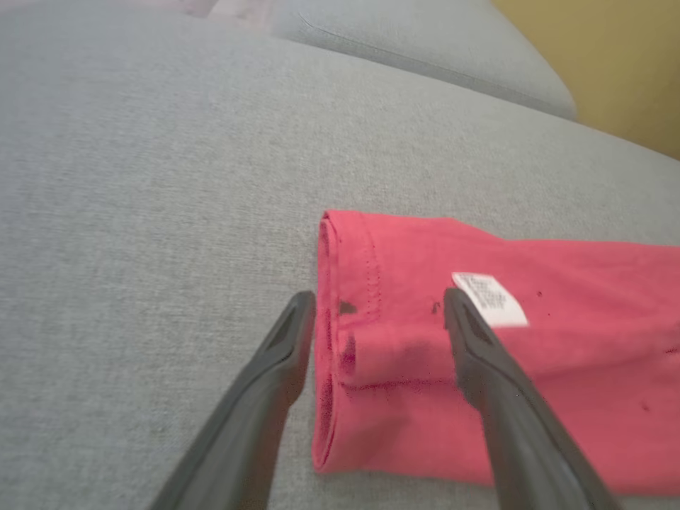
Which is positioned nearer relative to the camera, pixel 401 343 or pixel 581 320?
pixel 401 343

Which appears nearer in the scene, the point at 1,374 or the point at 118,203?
the point at 1,374

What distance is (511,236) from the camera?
8.47 inches

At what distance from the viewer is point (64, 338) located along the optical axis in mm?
134

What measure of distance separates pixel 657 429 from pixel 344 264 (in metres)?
0.180

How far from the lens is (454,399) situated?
0.134 metres

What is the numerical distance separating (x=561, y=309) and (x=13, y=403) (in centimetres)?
23.6

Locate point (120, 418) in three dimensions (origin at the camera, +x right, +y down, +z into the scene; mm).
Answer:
(-76, 57, 123)

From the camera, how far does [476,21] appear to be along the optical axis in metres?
0.648

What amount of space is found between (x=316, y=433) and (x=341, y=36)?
54.5 centimetres

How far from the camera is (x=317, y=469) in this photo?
0.119 meters

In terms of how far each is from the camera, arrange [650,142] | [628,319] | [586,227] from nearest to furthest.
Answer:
[628,319], [586,227], [650,142]

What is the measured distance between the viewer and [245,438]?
0.063m

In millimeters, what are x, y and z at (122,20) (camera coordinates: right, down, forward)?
(-180, -194, 304)

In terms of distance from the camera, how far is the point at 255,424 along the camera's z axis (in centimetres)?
6.6

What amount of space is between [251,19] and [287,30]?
38.96 inches

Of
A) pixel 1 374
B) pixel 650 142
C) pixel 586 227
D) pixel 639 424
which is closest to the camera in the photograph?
pixel 1 374

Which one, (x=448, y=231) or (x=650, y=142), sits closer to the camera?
(x=448, y=231)

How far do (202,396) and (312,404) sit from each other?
41 mm

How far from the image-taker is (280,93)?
266 millimetres

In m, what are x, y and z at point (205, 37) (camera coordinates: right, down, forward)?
(-0.115, -0.186, 0.312)

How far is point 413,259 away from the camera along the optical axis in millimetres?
160

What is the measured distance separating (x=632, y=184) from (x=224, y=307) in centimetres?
38.2
